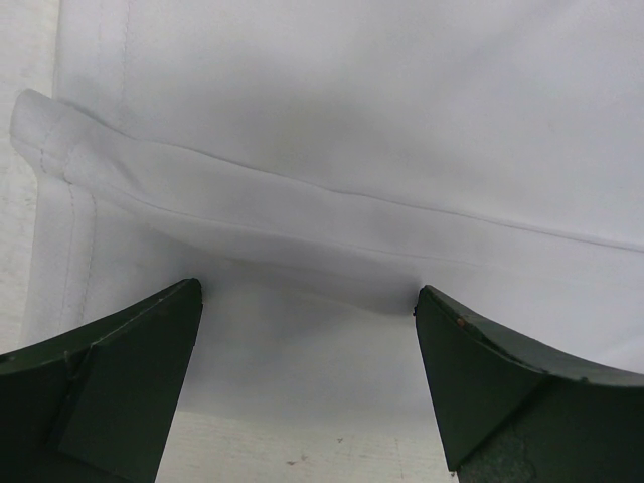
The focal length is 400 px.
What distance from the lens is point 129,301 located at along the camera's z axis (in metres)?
0.152

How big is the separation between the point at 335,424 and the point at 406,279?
0.261 ft

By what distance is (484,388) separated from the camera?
0.282 ft

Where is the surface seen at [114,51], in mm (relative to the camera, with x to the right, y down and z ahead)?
(-65, -62, 124)

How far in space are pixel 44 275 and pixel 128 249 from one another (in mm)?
31

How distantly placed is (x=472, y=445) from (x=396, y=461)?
4.94 inches

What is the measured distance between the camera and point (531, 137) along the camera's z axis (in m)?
0.156

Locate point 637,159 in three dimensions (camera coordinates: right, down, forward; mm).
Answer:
(136, -37, 168)

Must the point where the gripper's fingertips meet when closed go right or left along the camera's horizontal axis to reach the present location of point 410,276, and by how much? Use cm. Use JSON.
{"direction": "right", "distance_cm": 4.2}

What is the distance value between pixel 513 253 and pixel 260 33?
0.437 ft

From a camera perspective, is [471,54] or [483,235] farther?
[483,235]

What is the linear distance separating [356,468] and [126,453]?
13.7cm

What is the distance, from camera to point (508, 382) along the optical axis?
7.5 cm

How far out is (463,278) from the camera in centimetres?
16.9

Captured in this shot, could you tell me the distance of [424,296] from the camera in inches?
5.40

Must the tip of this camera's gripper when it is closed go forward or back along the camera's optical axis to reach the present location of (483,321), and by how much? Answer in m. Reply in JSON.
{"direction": "back", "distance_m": 0.045}

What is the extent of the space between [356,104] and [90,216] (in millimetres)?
102

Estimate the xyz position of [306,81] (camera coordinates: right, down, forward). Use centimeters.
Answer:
(-0.5, -5.7, 13.6)

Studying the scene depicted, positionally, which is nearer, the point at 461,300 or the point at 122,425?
the point at 122,425

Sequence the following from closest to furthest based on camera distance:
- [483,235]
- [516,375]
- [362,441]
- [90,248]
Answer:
[516,375], [90,248], [483,235], [362,441]

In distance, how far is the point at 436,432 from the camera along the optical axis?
19.9cm

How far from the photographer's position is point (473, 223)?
163 millimetres

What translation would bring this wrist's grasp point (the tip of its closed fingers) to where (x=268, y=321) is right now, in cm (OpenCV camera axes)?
(-1.6, 1.4, 1.4)

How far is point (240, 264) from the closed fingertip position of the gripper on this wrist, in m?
0.028

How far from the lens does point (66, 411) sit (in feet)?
0.241

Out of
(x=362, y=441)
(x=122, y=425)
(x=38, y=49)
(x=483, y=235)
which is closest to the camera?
(x=122, y=425)

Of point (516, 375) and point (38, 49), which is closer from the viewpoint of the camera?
point (516, 375)
